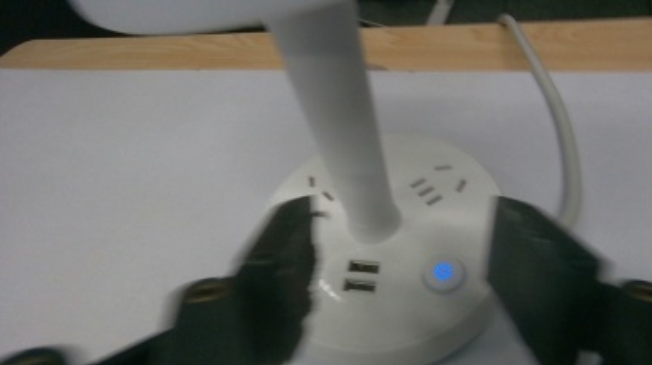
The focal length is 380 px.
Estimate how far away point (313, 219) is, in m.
0.100
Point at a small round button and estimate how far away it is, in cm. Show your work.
Pixel: (445, 271)
Edges: (425, 274), (464, 274)
Apparent span = 464 − 425 = 39 px
Actual span ≈ 1.5 cm
Depth = focal length × actual span / apparent span = 380 × 1.5 / 39 = 14.6 cm
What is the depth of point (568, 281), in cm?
6.8
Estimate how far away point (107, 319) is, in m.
0.201
